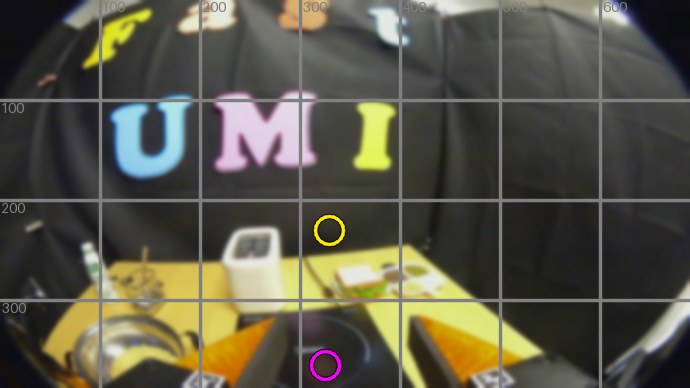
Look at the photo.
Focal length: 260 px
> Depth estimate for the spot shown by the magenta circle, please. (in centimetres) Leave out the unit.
30.4
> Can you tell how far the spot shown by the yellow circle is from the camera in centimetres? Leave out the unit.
98.5
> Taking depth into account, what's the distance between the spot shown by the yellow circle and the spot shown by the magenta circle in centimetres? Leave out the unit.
69.5
